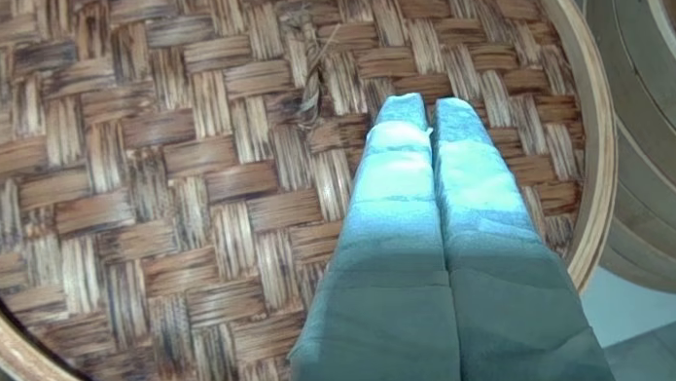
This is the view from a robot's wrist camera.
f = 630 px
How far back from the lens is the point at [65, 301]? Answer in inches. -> Close to 8.3 in.
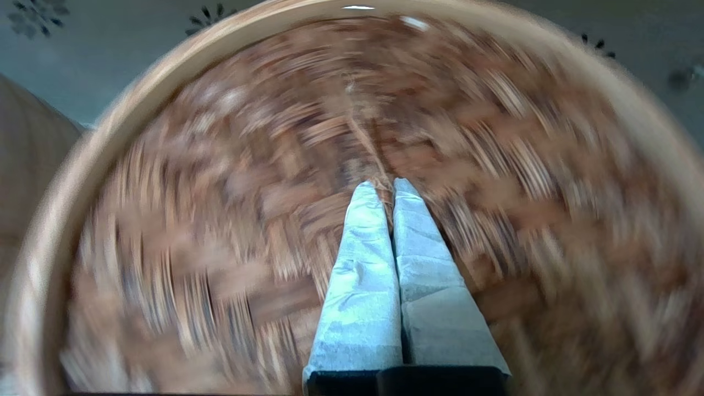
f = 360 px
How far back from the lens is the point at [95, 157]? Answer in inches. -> Close to 5.7 in.
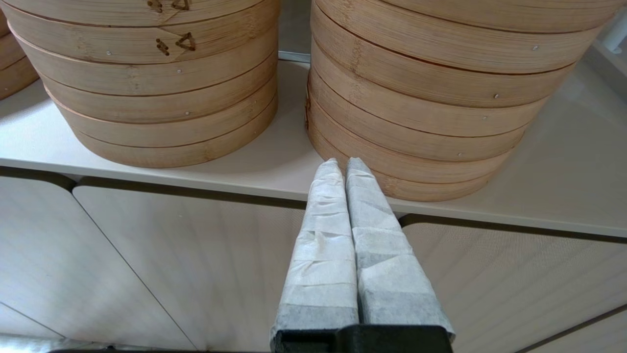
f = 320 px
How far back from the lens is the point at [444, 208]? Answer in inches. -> Close to 12.5 in.
